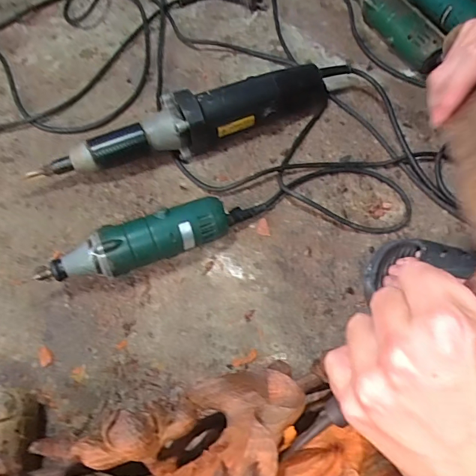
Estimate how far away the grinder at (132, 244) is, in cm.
46.1
